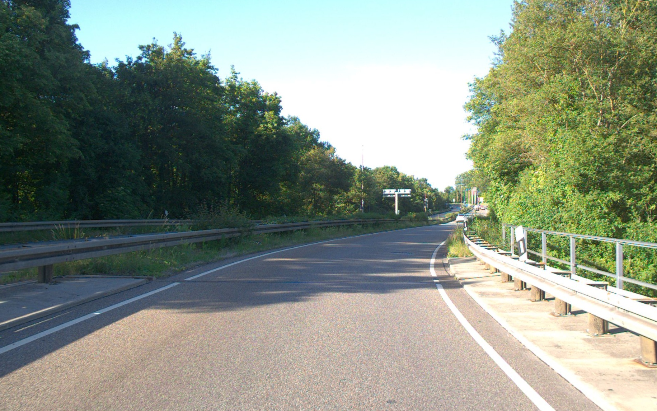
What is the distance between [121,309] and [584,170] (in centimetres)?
1266

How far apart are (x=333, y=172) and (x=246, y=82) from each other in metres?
22.0

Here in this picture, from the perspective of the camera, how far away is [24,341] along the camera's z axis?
6.11 m

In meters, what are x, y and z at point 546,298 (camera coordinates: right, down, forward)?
(3.60, 1.46, 9.55)

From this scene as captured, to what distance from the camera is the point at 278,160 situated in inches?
1973

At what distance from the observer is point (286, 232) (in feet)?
84.7

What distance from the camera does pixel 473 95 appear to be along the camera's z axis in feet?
112

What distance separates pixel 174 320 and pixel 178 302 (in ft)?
4.76

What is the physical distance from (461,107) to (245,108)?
2228 centimetres

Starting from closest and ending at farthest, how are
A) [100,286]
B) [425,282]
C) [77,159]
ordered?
1. [100,286]
2. [425,282]
3. [77,159]

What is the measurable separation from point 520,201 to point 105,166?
853 inches

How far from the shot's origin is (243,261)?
50.2ft

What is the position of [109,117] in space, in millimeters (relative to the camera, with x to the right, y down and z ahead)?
(-11799, -4544, 31346)

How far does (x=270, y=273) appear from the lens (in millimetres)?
12972

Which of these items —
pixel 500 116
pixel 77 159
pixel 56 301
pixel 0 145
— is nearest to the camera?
pixel 56 301

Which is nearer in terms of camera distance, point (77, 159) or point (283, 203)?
point (77, 159)

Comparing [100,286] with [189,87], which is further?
[189,87]

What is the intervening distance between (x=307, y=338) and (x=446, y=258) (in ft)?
44.5

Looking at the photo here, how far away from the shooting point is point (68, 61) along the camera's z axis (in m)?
25.9

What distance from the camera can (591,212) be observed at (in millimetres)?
16294

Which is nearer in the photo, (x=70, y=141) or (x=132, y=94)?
(x=70, y=141)

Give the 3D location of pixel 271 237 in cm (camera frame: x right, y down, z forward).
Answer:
(-227, 119, 2289)

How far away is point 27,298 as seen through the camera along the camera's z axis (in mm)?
8335
